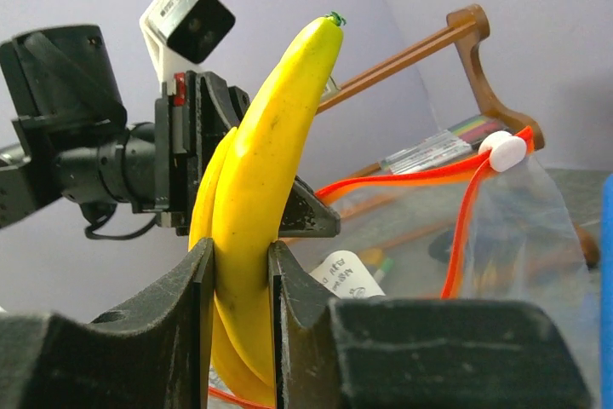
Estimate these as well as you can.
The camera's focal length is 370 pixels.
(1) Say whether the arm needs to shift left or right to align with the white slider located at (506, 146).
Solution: Right
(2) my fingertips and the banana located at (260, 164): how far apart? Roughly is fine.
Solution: 4 cm
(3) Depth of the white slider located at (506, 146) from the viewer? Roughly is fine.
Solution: 15 cm
